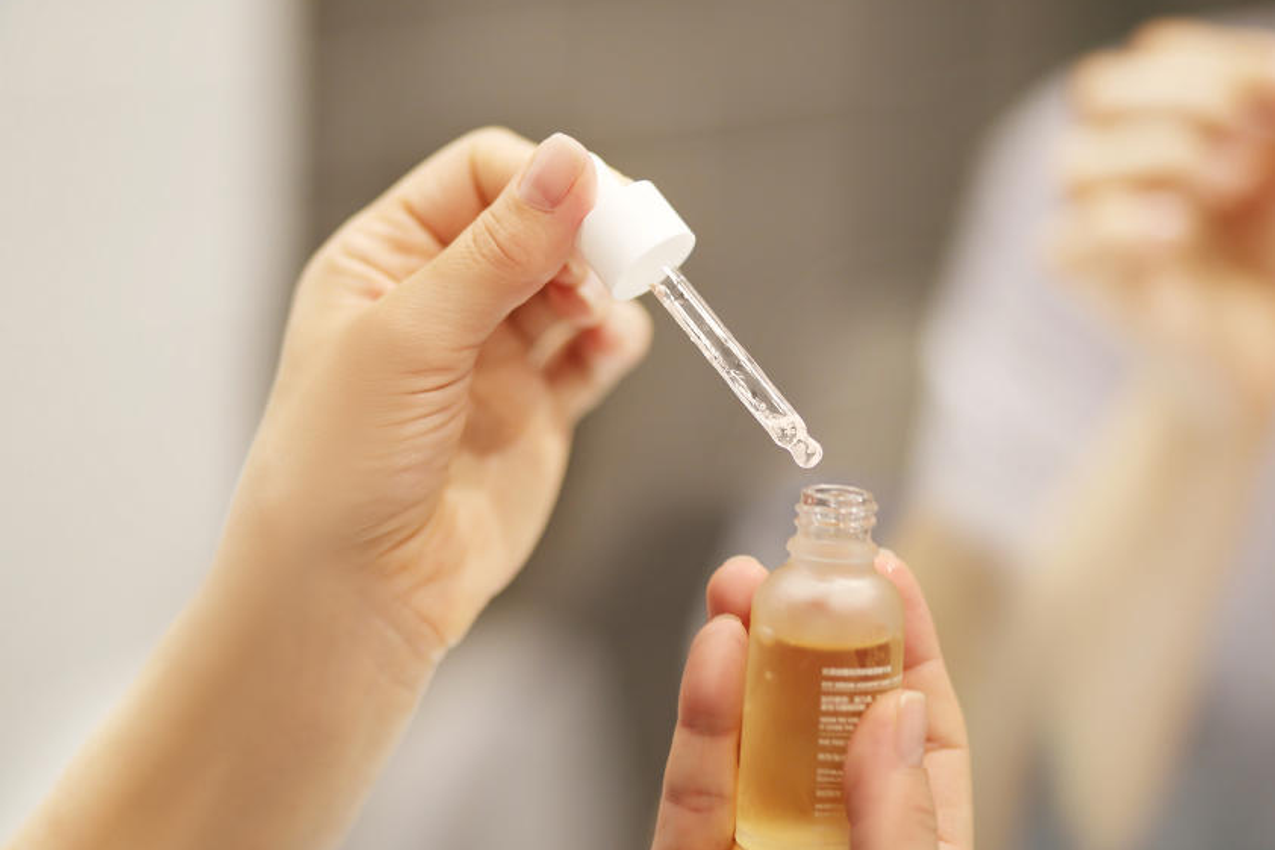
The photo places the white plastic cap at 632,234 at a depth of 32.0 cm.
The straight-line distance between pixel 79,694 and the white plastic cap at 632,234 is 23.1 cm.
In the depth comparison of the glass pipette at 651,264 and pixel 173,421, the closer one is the glass pipette at 651,264.
